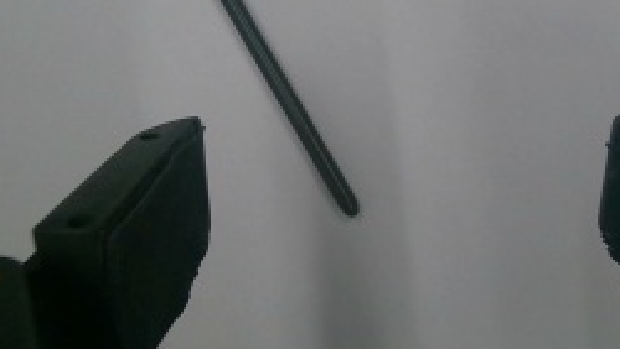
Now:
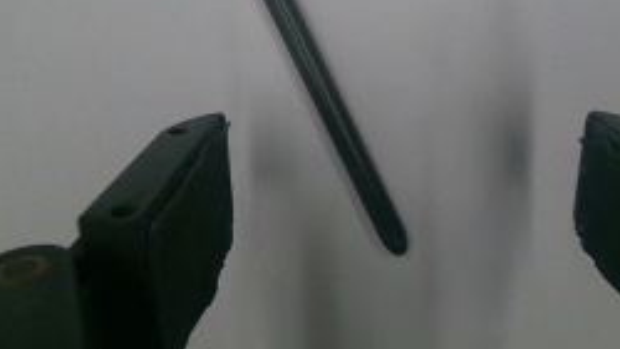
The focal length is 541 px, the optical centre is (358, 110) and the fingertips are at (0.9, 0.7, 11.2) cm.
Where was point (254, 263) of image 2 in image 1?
[233, 266]
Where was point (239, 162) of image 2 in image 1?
[215, 167]
